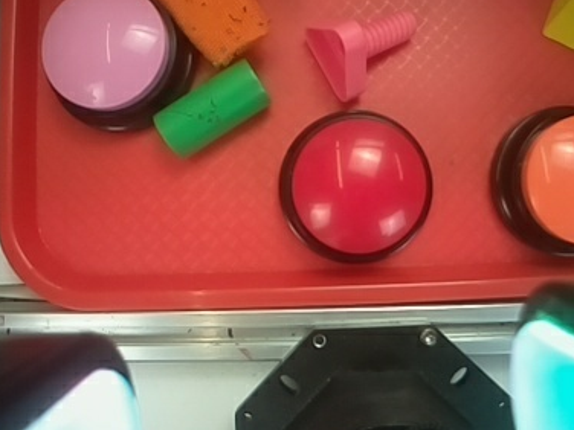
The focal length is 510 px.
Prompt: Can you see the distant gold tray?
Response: no

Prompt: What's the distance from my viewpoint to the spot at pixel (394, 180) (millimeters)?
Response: 271 millimetres

